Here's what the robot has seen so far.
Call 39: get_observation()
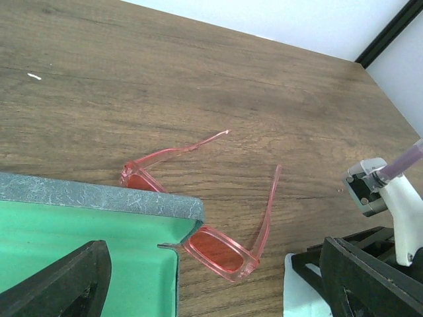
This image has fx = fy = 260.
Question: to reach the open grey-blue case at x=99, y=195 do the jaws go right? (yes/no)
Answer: no

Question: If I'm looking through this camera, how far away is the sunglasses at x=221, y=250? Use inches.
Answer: about 9.9 inches

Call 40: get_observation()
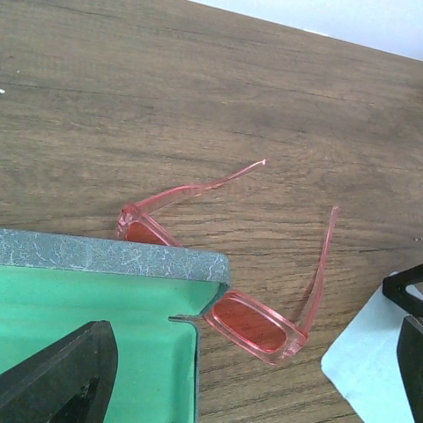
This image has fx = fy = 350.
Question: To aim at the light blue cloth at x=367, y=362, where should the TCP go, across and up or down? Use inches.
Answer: right by 3.3 inches, down by 5.6 inches

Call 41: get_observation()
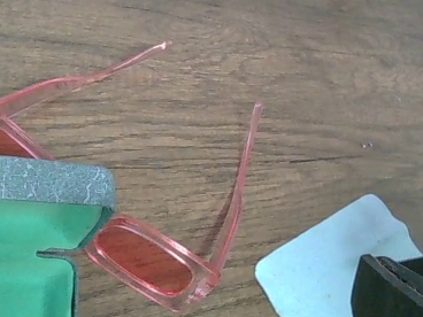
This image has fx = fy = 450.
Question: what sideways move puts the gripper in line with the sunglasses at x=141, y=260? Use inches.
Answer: left by 0.6 inches

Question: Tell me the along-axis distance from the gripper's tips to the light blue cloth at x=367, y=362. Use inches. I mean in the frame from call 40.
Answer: about 4.7 inches

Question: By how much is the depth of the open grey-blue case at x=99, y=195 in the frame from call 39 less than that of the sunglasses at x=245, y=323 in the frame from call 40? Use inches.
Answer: 3.6 inches

